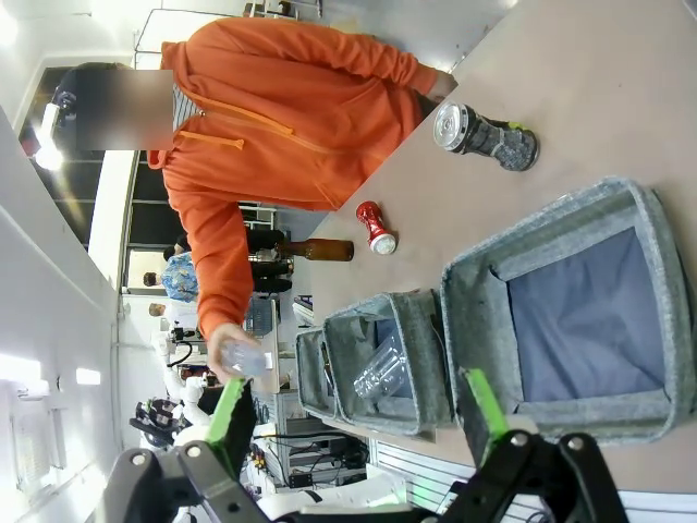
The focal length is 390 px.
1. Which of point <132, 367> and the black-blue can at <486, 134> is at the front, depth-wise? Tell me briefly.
Looks like the black-blue can at <486, 134>.
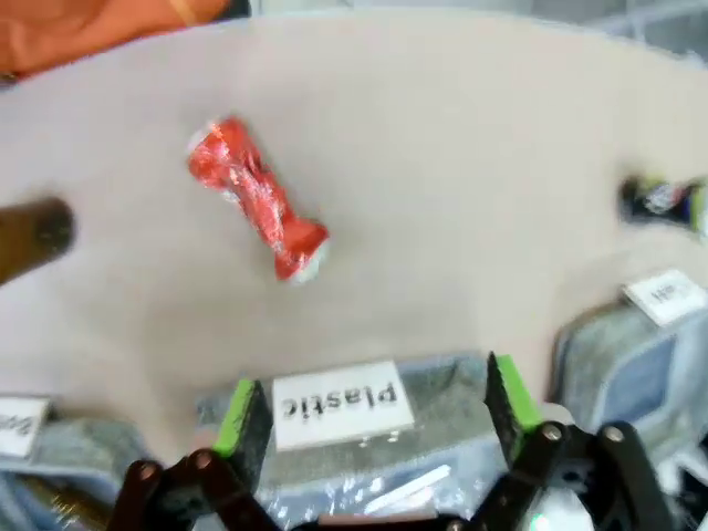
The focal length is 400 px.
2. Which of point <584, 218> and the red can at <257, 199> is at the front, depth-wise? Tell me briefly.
Looks like the red can at <257, 199>.
